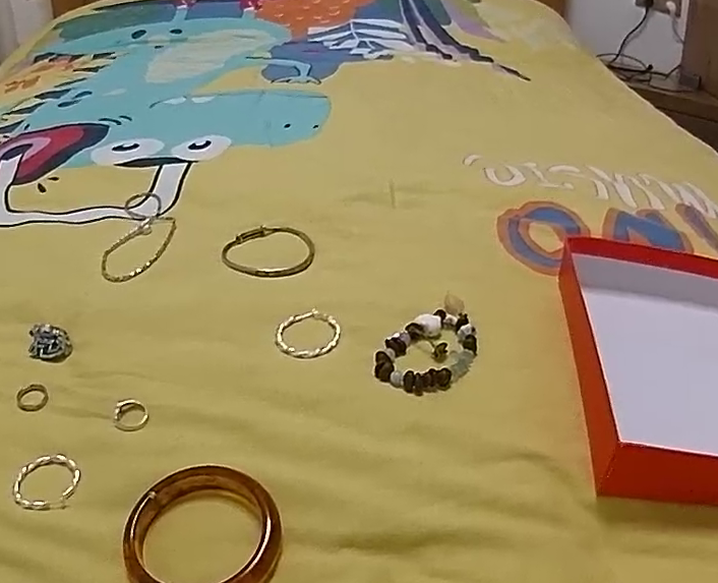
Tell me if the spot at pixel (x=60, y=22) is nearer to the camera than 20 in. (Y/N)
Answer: N
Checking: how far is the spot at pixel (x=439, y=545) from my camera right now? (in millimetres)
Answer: Around 264 mm.
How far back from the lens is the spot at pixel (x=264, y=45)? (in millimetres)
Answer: 1212 mm.
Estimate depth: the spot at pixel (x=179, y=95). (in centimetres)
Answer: About 89.9 cm.
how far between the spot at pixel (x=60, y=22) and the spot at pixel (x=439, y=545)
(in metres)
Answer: Approximately 1.668 m.
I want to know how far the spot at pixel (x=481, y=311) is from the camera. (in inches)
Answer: I'd say 16.4 in.
